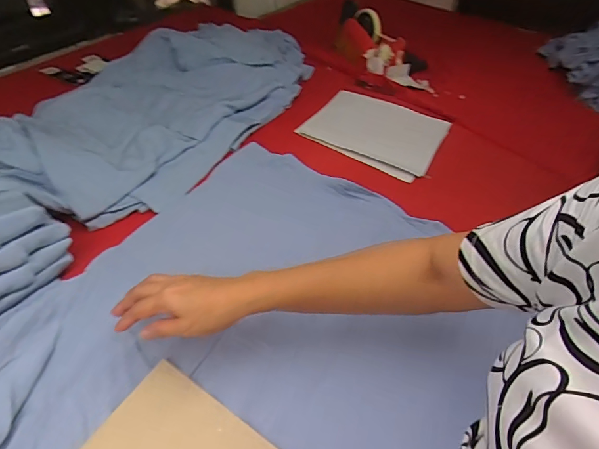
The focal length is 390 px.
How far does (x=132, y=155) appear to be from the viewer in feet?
2.236

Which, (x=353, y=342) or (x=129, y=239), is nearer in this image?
(x=353, y=342)

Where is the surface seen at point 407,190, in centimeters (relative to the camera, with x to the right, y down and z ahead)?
(20.5, -6.5, 74.7)

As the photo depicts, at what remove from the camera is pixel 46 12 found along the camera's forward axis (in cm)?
134.3

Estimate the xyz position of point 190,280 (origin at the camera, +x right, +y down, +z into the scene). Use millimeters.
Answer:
(-114, 59, 412)

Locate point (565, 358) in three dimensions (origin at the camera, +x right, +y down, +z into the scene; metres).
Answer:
(0.170, 0.086, 0.253)

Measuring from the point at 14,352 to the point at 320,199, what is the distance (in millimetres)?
463

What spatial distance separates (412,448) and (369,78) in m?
0.803

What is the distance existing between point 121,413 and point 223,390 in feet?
0.368

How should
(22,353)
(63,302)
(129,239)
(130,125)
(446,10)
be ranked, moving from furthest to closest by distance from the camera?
(446,10), (130,125), (129,239), (63,302), (22,353)

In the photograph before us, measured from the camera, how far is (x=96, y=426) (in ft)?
1.397

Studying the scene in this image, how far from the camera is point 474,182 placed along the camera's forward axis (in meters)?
0.769

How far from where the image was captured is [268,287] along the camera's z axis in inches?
16.27

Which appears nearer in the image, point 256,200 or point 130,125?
point 256,200

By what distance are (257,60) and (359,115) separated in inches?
11.29

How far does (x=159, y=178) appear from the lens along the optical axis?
67.7 centimetres

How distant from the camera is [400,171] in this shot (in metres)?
0.733

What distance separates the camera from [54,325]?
1.572 feet

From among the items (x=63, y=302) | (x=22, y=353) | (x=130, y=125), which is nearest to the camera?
(x=22, y=353)

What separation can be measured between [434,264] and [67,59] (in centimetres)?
102.5

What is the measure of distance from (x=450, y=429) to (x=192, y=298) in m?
0.318

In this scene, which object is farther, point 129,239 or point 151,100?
point 151,100

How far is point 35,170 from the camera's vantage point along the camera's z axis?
1.941ft
